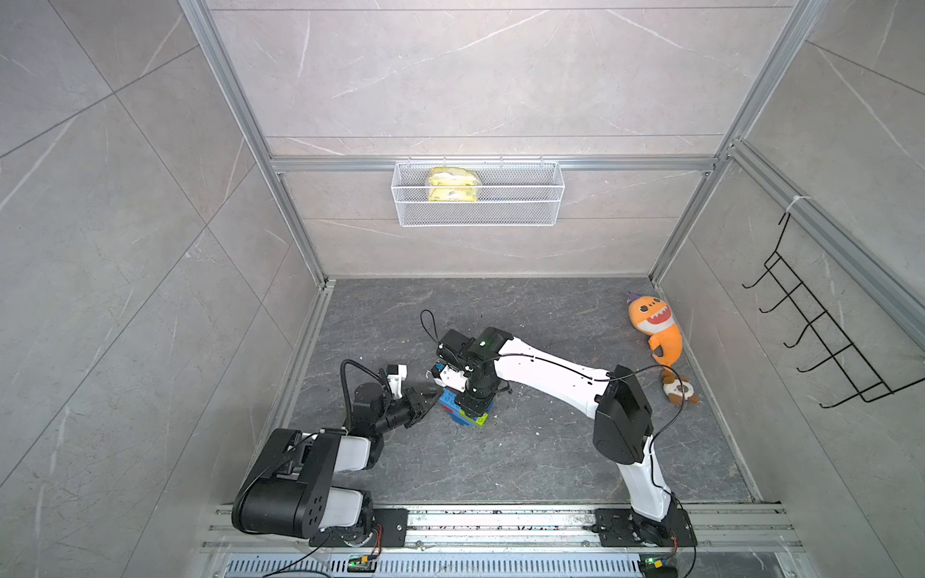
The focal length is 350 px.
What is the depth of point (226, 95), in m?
0.793
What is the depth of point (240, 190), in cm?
85.1
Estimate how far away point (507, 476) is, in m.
0.824
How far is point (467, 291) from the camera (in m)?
1.195
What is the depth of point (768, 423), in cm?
81.9
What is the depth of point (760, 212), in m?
0.835
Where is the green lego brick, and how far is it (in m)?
(480, 421), 0.833 m
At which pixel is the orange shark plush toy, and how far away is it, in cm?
(653, 316), 101.9 cm
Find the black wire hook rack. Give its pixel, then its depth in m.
(776, 265), 0.773 m
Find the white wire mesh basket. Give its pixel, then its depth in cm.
(424, 194), 90.7 cm
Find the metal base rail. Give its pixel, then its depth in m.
(402, 542), 0.733 m
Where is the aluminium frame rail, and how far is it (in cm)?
(274, 159), 93.0 cm
